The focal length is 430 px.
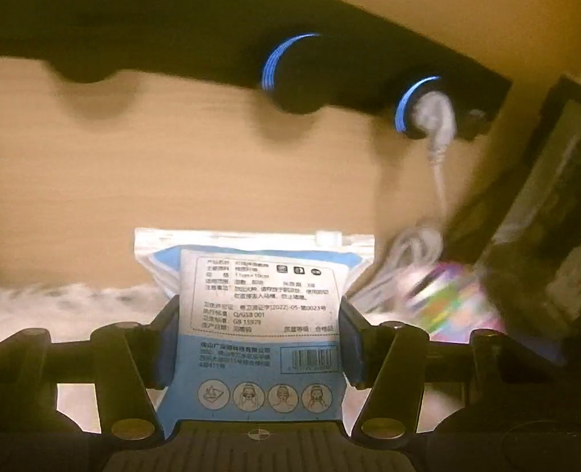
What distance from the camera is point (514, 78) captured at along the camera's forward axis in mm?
418

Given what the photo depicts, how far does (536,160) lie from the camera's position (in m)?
0.386

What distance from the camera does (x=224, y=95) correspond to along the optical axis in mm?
291

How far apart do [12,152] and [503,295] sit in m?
0.515

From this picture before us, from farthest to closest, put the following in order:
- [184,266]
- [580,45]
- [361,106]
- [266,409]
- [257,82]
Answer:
[580,45], [361,106], [257,82], [184,266], [266,409]

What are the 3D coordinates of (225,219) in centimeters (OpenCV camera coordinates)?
(-5.5, -1.4, 36.4)

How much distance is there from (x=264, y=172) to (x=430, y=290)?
248 mm

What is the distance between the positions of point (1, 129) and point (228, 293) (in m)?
0.215

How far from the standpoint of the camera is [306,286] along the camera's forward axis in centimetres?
12.9

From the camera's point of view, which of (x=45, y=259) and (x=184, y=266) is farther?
(x=45, y=259)

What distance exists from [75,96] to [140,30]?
63 mm

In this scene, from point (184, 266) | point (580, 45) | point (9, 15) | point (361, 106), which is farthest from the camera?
point (580, 45)

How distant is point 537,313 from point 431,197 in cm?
18.5

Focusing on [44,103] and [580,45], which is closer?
[44,103]

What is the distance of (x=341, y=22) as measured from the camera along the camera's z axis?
0.274m

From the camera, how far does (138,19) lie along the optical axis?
21.5cm

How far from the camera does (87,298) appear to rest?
0.336m

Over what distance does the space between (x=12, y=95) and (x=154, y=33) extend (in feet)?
0.329

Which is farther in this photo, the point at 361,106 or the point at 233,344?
the point at 361,106

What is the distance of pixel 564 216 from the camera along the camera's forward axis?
0.409m

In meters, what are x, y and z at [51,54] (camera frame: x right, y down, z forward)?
(-0.146, -0.109, 0.216)

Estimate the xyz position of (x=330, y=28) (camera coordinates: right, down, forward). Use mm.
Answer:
(29, -143, 272)

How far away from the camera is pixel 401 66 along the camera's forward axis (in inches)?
12.50
